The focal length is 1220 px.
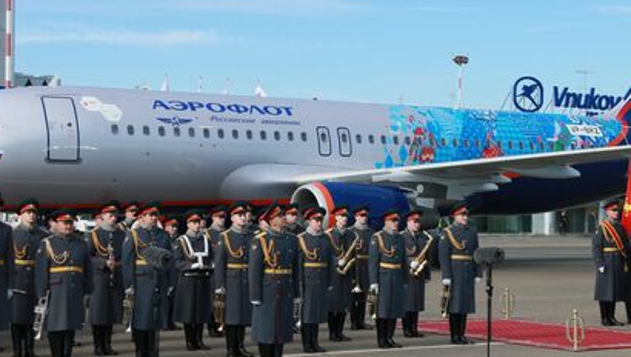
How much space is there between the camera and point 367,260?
1668 centimetres

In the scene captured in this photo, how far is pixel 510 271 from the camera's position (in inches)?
1180

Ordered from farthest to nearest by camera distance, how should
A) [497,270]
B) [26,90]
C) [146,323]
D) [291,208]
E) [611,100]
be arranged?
[611,100], [497,270], [26,90], [291,208], [146,323]

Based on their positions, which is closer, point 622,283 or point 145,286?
point 145,286

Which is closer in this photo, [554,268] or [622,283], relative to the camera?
[622,283]

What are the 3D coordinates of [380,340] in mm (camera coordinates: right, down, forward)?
(794, 1972, 14806)

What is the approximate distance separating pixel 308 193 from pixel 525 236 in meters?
44.3

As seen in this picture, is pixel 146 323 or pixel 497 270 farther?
pixel 497 270

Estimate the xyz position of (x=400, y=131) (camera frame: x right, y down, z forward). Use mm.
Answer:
(2102, -1155, 30018)

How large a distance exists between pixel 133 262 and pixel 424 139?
57.5 feet

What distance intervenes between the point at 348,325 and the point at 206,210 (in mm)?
9101

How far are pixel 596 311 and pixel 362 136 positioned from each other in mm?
10666

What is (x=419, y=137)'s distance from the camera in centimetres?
3039

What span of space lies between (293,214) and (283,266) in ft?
11.5

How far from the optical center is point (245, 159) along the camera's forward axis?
2661cm

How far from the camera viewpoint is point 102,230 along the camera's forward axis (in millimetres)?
14799

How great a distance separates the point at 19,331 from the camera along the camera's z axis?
13620mm

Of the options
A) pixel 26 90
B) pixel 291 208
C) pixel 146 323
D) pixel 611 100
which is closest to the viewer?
pixel 146 323

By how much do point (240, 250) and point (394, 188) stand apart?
14219mm

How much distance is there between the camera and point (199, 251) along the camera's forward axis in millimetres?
15551

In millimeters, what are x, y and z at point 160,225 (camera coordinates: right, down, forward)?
(-1964, 597, 15593)

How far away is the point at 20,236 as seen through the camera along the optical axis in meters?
13.7

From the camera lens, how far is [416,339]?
1572 centimetres
